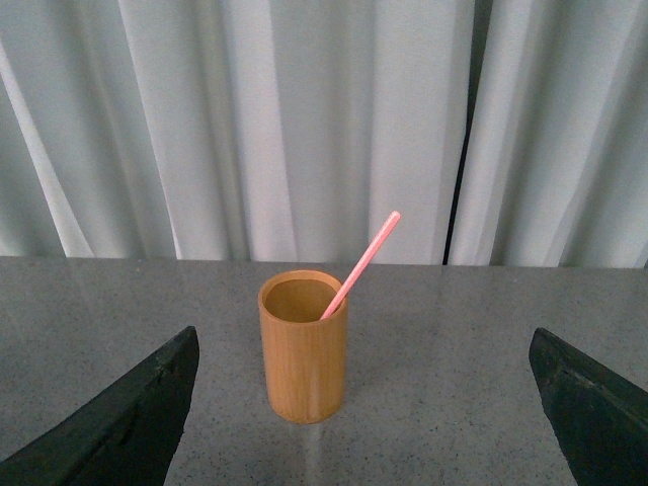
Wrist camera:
range to the holder (inches)	13
length of the holder (inches)	6
lens-to-chopstick distance (inches)	13
the holder width (inches)	3
line length the chopstick @ (361, 263) to the holder @ (302, 347) (inches)	3
